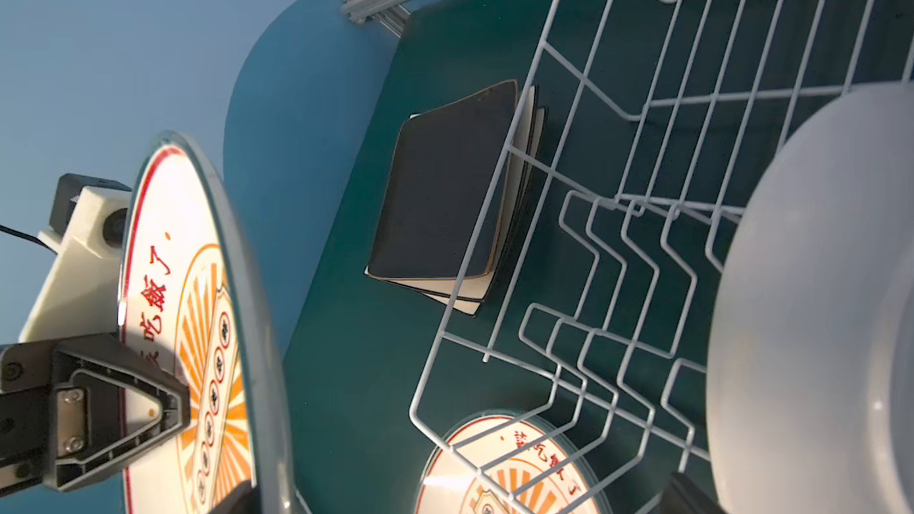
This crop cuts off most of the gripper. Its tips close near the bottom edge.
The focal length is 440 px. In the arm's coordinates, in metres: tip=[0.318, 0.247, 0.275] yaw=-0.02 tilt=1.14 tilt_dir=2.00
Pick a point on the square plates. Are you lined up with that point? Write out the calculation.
Square plates: pixel (447, 191)
Where the gripper would land if it went straight down: (746, 494)
Gap right in the picture ~ -0.206 m
Gap up in the picture ~ 0.278 m
Picture right, in the arm's axes = (cos(yaw), sin(yaw)) = (cos(-0.02), sin(-0.02)) = (1.000, -0.020)
Picture up, in the arm's axes = (-sin(yaw), cos(yaw)) = (0.020, 1.000)
Move = gap right * picture right + gap up * picture up = -0.206 * (1.000, -0.020) + 0.278 * (0.020, 1.000) = (-0.200, 0.282) m
Goal = tip + move = (0.318, 0.247) + (-0.200, 0.282) = (0.118, 0.529) m
Length of the move = sqrt((-0.200)**2 + 0.282**2) = 0.346 m
Lined up (within 0.02 m)? 0.346 >= 0.02, so no
